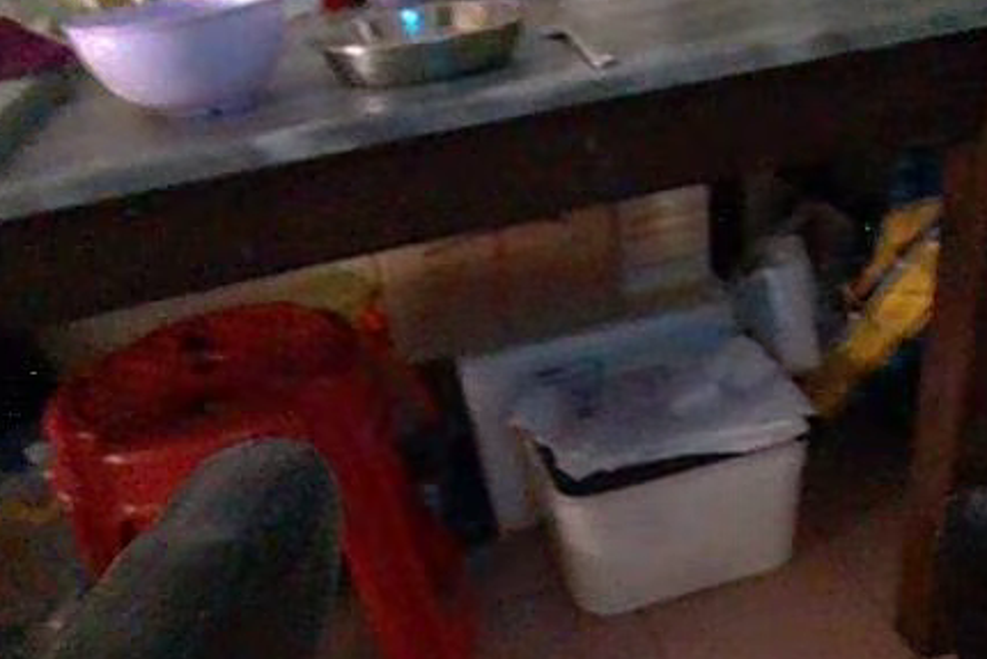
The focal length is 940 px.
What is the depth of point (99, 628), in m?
0.067
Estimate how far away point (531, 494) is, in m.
1.304
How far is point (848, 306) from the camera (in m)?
1.169
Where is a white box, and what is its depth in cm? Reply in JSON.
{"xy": [630, 549], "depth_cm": 113.2}
